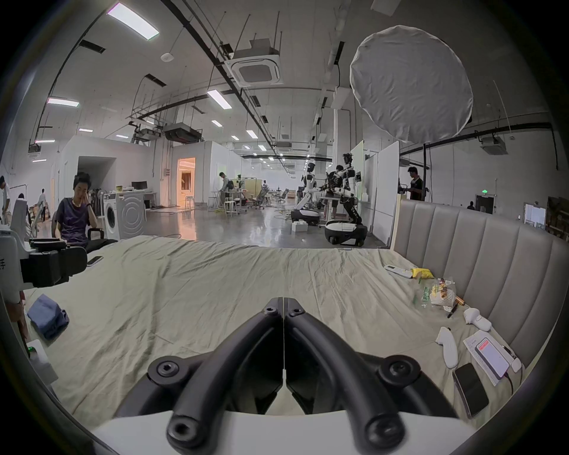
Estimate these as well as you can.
Operator: How much deeper does the spot at column 267, row 126 sit in the image than the spot at column 185, row 124? A rough figure will do. Write numbers in words.
Robot: Two hundred one centimetres.
Operator: Depth of the spot at column 289, row 106 from the viewer? A rough figure will do. Write numbers in words.
Robot: Five hundred ninety-three centimetres.
Operator: am i right that the spot at column 414, row 205 is further from camera than the spot at column 390, row 196
Robot: No.
